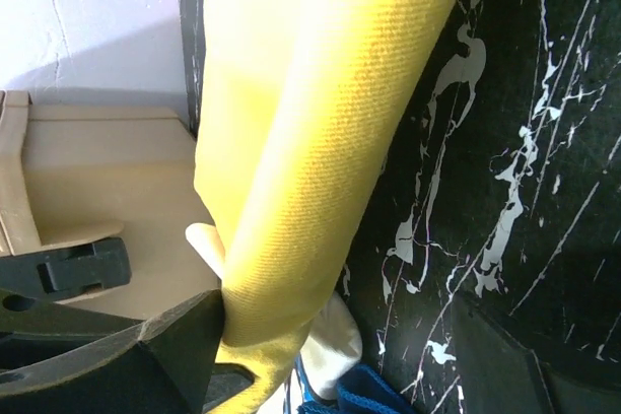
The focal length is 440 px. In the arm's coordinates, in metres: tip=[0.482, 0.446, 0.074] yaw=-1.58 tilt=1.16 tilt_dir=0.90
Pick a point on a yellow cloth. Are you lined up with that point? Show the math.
Yellow cloth: at (317, 61)
Going straight down, the gripper lands at: (334, 300)
Error right in the image ≈ 0.029 m, ignoring height (the point only appears left of the landing spot because of the viewpoint)
Error up in the image ≈ 0.071 m
Image right, in the arm's axes = (cos(yaw), sin(yaw)) = (cos(-1.58), sin(-1.58)) = (-0.009, -1.000)
Image up, in the arm's axes = (-sin(yaw), cos(yaw)) = (1.000, -0.009)
Move = error right × image right + error up × image up = 0.029 × (-0.009, -1.000) + 0.071 × (1.000, -0.009) = (0.071, -0.030) m
Target = tip + move = (0.482, 0.446) + (0.071, -0.030) = (0.553, 0.416) m
Length of the move = √(0.071² + (-0.030)²) = 0.077 m
Lined up (within 0.02 m)? 0.077 ≥ 0.02, so no
